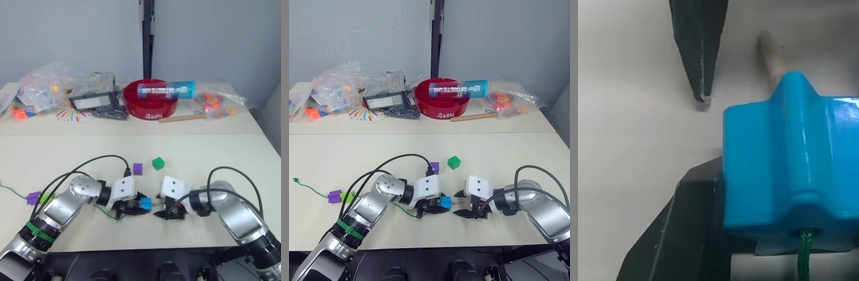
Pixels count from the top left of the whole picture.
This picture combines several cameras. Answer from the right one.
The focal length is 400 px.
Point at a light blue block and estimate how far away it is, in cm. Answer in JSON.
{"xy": [800, 166], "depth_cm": 7.0}
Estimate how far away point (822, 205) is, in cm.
6.9
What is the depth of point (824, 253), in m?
0.092
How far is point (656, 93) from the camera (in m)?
0.118
